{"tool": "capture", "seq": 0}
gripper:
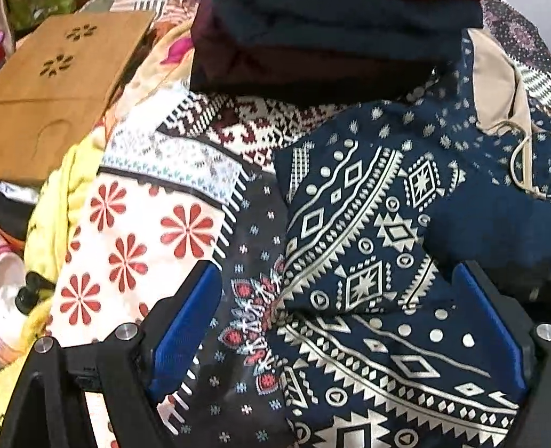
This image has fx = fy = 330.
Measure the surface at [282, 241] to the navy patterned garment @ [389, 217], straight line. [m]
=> about 0.085 meters
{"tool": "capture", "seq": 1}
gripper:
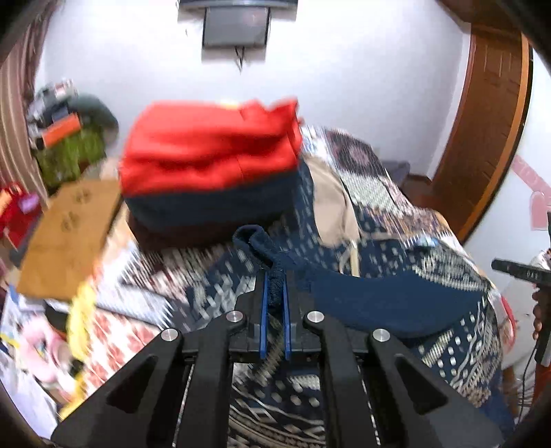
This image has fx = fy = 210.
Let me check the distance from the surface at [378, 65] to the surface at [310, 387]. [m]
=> about 1.830 meters
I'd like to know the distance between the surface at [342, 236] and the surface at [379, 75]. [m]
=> about 1.575 meters
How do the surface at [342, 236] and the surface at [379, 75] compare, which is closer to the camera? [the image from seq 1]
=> the surface at [342, 236]
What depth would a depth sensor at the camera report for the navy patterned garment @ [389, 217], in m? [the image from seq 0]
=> about 0.239 meters
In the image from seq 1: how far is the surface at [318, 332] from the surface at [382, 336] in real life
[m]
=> about 0.024 meters
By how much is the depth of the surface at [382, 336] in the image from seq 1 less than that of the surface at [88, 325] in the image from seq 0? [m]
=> 0.139 meters
